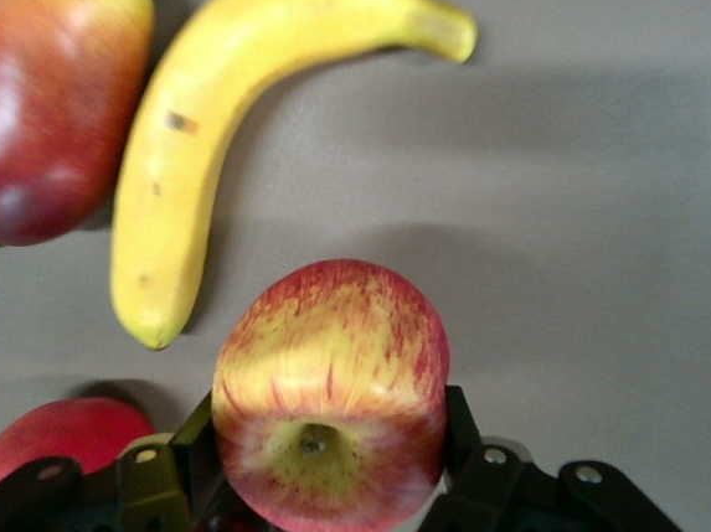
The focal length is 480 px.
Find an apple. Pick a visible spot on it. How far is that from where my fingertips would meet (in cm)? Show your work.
Where the fingertips would meet: pixel (336, 421), depth ~ 16.4 cm
Apple: pixel (328, 396), depth ~ 11.1 cm
Ahead = object depth - fingertip depth = 11.1 - 16.4 = -5.3 cm
Right of the fingertips ~ 0.2 cm
Down from the fingertips ~ -2.6 cm
Total distance = sqrt(ahead**2 + right**2 + down**2) = sqrt((-5.3)**2 + 0.2**2 + (-2.6)**2) = 5.9 cm
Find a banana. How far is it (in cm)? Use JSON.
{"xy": [308, 8], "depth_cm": 16.4}
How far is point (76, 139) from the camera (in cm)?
17.2
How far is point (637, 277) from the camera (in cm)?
21.0
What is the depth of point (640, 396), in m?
0.224
